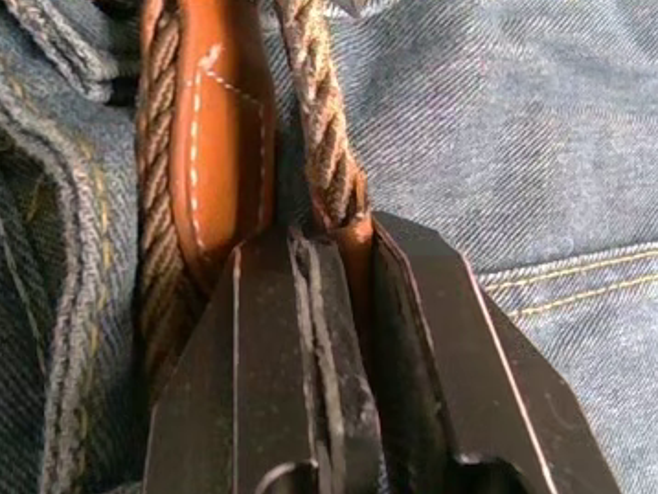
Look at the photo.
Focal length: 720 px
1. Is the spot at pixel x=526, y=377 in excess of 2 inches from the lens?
yep
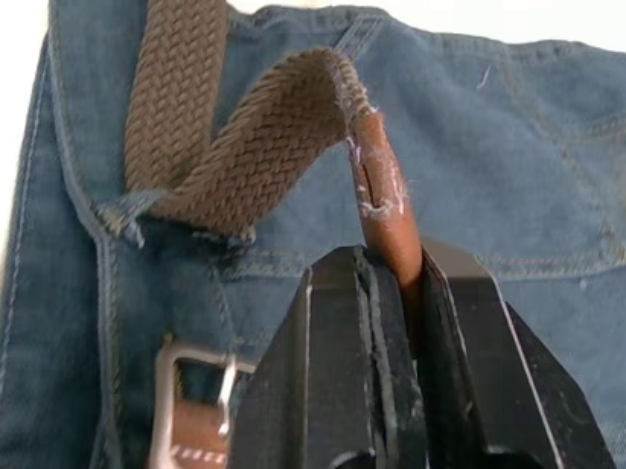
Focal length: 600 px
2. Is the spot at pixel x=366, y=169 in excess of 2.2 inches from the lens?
yep
